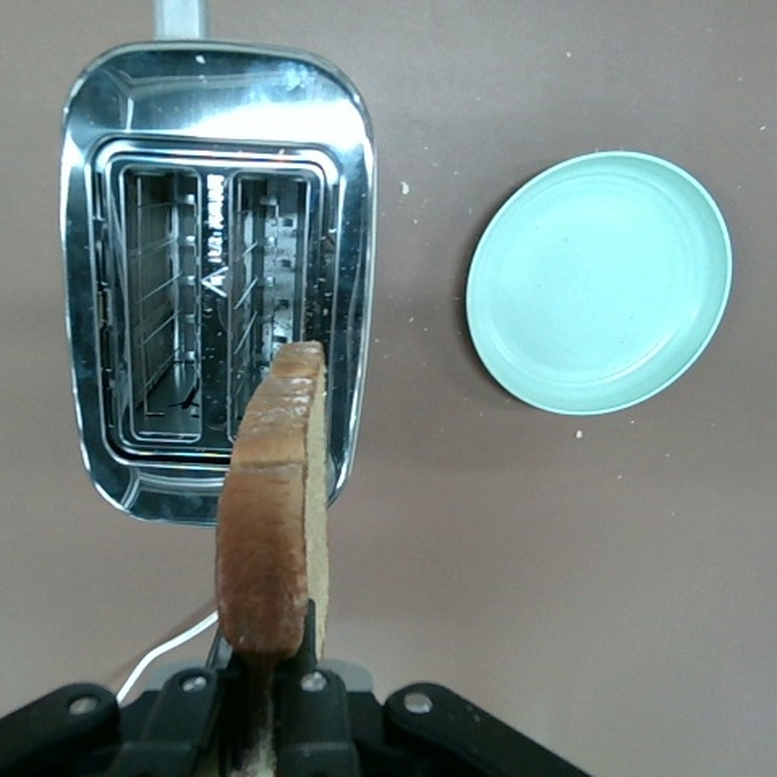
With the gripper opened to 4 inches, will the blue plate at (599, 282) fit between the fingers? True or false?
false
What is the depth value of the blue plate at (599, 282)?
19.1 inches
